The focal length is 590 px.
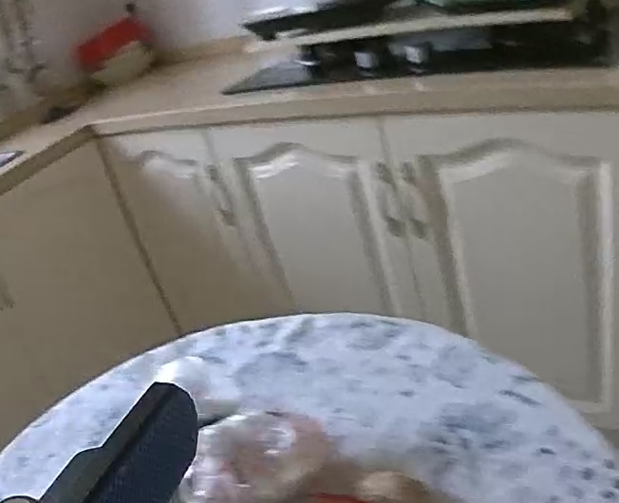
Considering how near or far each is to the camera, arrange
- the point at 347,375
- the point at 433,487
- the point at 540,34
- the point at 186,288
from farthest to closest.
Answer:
the point at 186,288 > the point at 540,34 > the point at 347,375 > the point at 433,487

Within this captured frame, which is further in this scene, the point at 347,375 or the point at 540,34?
the point at 540,34

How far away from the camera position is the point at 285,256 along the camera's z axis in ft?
4.073

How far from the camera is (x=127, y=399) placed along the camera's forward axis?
542mm

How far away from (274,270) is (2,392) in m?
0.753

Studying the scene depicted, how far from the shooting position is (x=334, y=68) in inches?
43.28

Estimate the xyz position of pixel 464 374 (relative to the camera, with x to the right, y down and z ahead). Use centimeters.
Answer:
(11.9, 9.8, 44.3)

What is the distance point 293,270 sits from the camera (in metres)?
1.252

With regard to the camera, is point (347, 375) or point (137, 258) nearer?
point (347, 375)

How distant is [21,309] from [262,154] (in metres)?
0.728

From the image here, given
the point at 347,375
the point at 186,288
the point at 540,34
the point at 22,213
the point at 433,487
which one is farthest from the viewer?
the point at 186,288

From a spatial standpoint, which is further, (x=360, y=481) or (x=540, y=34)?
(x=540, y=34)

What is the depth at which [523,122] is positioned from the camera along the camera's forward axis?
2.571ft

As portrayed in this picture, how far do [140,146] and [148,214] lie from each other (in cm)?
20.1

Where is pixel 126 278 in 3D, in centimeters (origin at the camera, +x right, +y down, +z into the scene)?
(-50.1, 7.6, 155.0)

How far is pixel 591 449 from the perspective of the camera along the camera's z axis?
1.119 feet

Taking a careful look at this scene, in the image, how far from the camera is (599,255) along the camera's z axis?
2.729 feet

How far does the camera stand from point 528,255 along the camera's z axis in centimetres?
90.7

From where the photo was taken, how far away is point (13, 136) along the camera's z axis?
5.411ft

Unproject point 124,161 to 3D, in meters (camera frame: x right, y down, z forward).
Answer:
(-0.462, -0.212, 1.393)

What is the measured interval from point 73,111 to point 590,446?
167.5 cm

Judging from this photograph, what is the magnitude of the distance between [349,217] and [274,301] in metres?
0.364

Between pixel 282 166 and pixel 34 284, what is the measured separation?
2.337 feet
